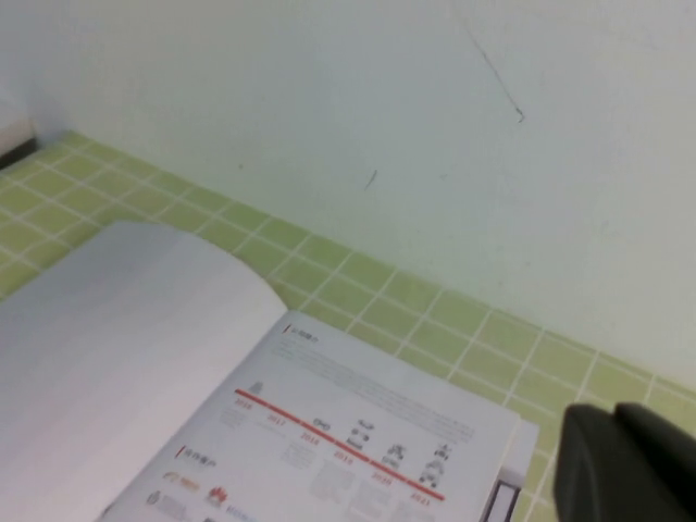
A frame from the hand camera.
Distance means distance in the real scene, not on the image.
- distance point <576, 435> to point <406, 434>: 15.7 inches.
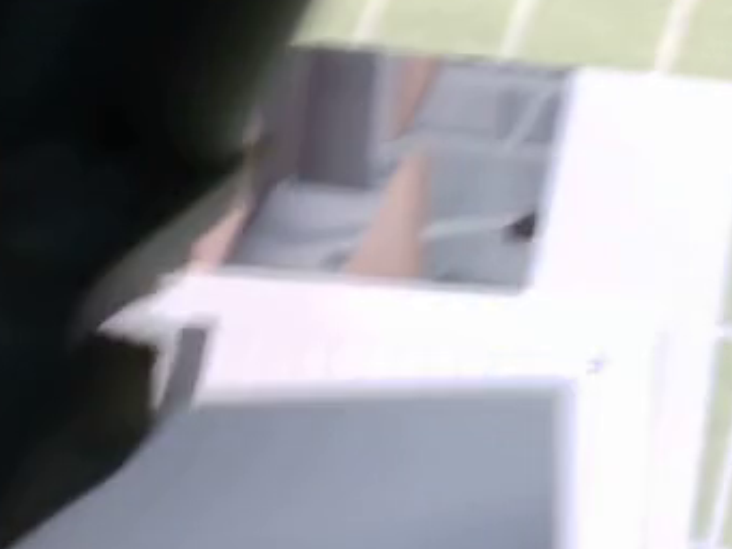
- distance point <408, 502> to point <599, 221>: 3.5 inches.
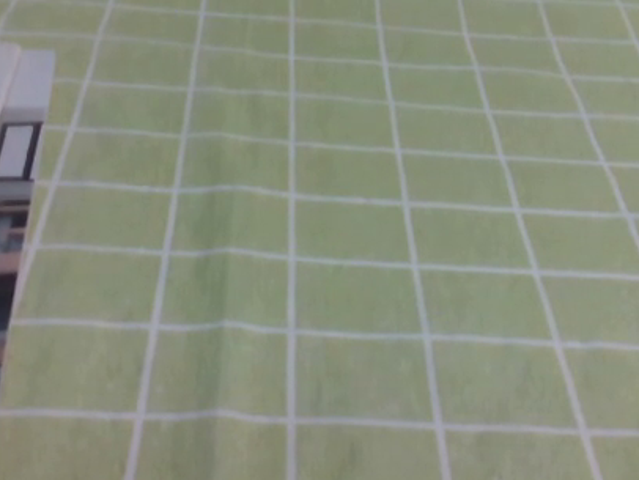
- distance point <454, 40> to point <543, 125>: 3.4 inches.
